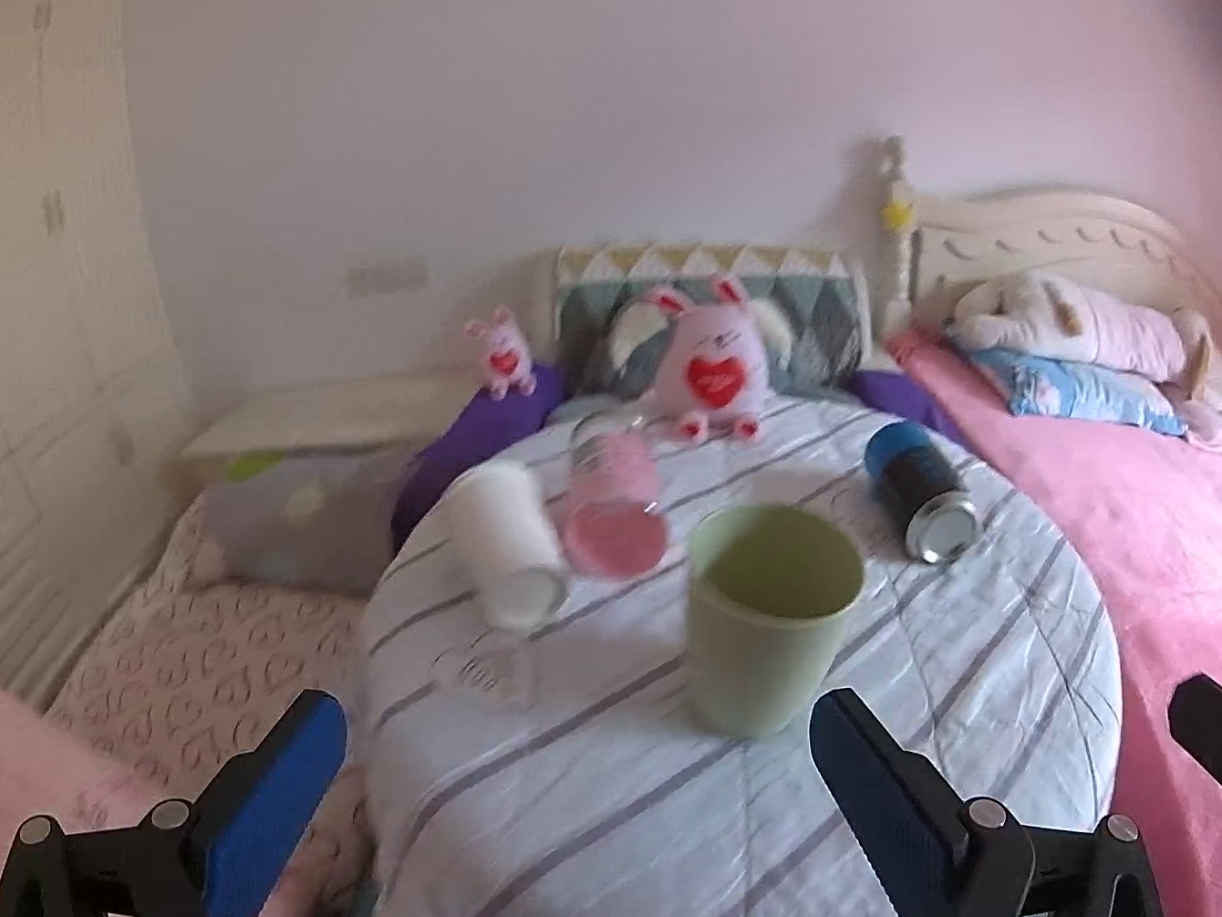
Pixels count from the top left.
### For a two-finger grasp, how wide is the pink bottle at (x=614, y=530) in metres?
Probably around 0.059 m.

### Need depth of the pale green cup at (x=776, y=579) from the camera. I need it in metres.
0.257 m from the camera.

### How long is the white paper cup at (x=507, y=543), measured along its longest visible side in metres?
around 0.110 m

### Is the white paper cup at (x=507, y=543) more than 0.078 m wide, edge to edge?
no

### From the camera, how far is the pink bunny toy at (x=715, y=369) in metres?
It's 0.504 m away.

